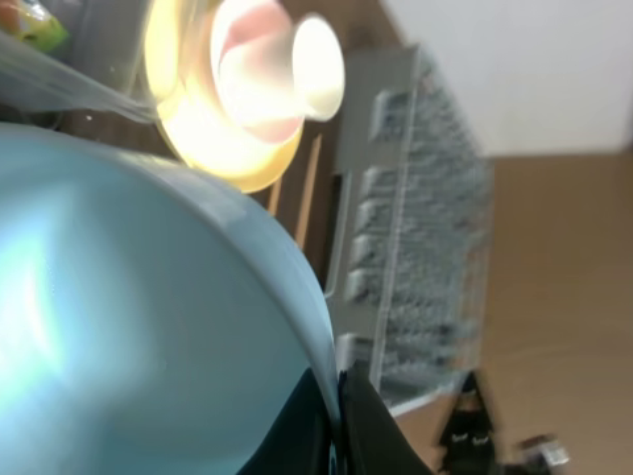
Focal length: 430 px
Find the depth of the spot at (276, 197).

approximately 44.0 cm

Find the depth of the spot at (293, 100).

approximately 32.0 cm

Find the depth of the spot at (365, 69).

approximately 52.5 cm

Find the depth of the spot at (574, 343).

approximately 89.8 cm

